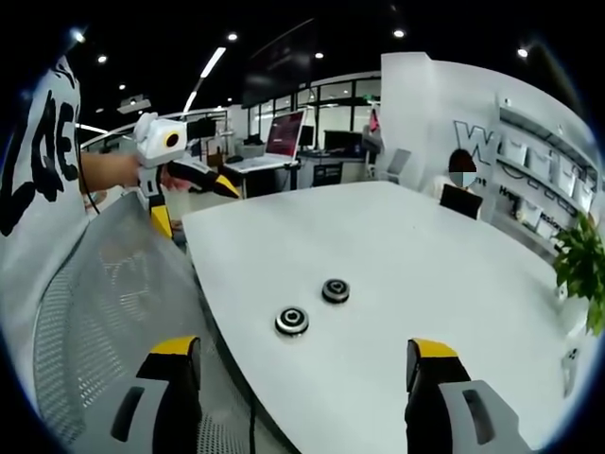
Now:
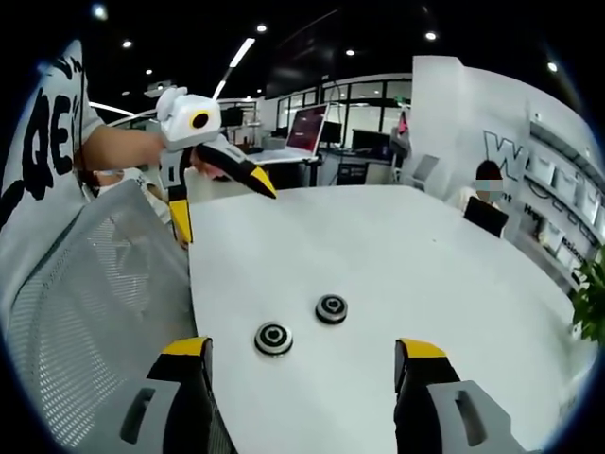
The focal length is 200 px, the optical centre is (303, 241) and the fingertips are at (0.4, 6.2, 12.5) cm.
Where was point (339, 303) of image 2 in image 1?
[342, 285]
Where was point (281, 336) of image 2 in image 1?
[298, 317]
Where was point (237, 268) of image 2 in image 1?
[242, 265]
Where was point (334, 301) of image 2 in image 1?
[337, 283]
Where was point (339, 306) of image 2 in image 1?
[342, 288]
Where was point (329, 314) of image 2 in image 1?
[334, 294]
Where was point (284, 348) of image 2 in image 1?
[303, 327]
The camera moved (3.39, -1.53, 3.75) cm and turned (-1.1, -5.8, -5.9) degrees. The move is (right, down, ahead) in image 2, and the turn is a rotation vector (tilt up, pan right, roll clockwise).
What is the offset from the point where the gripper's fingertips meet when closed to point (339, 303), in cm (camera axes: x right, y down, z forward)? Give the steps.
In image 1: (342, 285)
Lens distortion: too large to triangulate
Depth ≈ 25.5 cm
Right of the camera ≈ 4.8 cm
Down from the camera ≈ 8.1 cm
Offset = (right, down, depth) - fingertips = (4.8, 8.1, 25.5) - (0.4, 6.2, 12.5) = (4.4, 1.9, 13.0) cm
Between the fingers? no
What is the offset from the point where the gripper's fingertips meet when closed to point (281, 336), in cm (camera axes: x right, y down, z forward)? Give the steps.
In image 1: (298, 317)
Lens distortion: small
Corrected for the turn = (298, 317) rotated by (1.1, 5.8, 5.9) degrees = (311, 313)
Disparity in x = 311 - 281 = 30 px
Pixels from centre = 311 - 303 = 8 px
Depth = (focal length × move right - pixels from centre × move ahead) / disparity = (200 × 3.39 - 8 × 3.75) / 30 = (678 - 30) / 30 = 648 / 30 = 21.6 cm
Right of the camera ≈ -2.7 cm
Down from the camera ≈ 11.1 cm
Offset = (right, down, depth) - fingertips = (-2.7, 11.1, 21.6) - (0.4, 6.2, 12.5) = (-3.1, 4.9, 9.1) cm
Between the fingers? no
